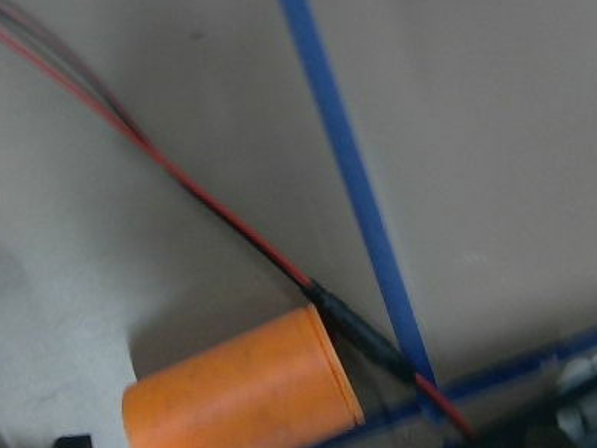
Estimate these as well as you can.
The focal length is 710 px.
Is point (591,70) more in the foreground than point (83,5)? no
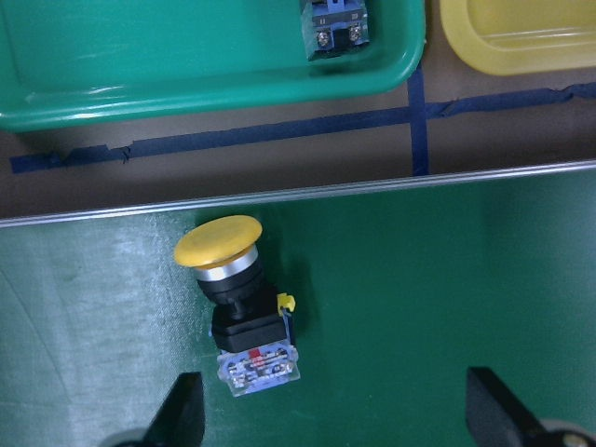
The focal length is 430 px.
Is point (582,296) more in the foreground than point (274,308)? no
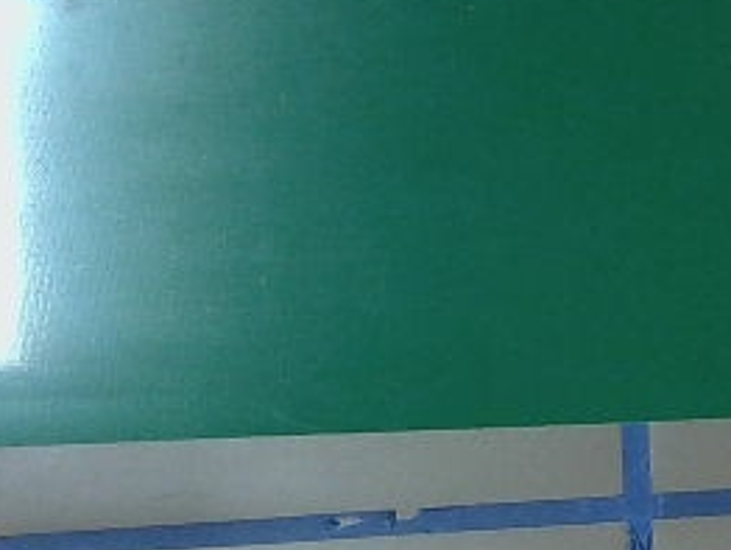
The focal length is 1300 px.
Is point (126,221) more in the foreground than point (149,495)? yes
